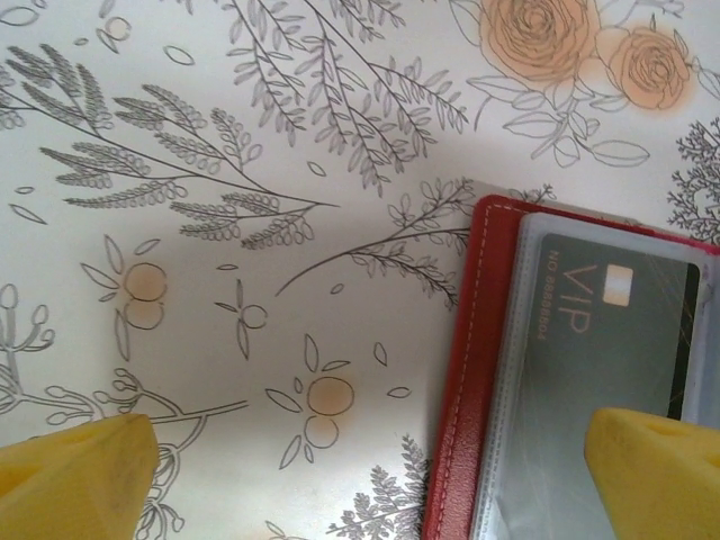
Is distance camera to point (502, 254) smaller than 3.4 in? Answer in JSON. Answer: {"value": false}
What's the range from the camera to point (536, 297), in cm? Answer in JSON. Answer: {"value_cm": 12.3}
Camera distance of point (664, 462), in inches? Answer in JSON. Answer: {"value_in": 2.8}
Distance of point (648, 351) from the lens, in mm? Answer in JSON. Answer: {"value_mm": 126}
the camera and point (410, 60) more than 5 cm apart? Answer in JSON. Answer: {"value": true}
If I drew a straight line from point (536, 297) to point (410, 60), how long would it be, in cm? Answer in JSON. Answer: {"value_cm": 7.8}
